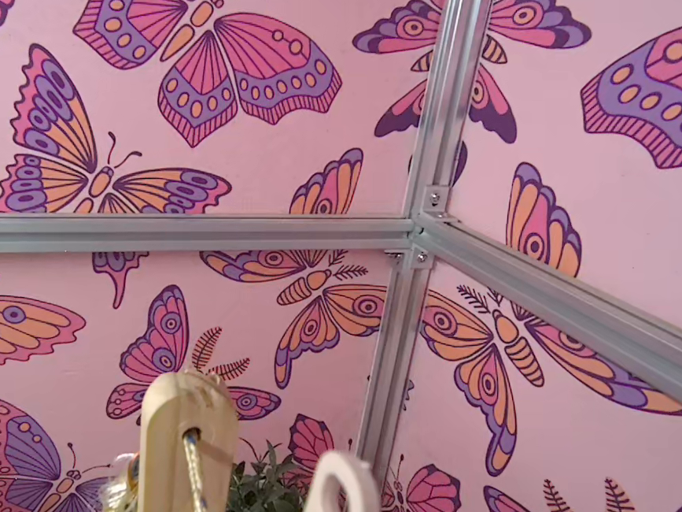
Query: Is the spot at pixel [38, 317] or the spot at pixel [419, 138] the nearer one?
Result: The spot at pixel [38, 317]
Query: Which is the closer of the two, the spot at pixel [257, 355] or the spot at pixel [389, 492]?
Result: The spot at pixel [257, 355]
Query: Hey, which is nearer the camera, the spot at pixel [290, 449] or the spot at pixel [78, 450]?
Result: The spot at pixel [78, 450]
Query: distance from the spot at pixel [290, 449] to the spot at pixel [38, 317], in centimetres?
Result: Approx. 36.4 cm
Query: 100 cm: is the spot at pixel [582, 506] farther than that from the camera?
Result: Nope
